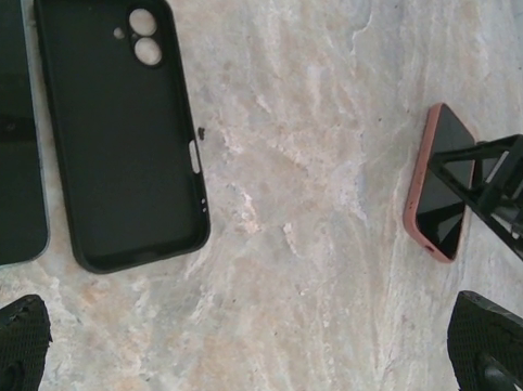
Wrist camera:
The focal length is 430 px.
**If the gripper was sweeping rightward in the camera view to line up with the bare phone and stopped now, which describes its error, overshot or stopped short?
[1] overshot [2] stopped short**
[2]

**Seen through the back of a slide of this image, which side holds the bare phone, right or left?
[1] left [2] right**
[1]

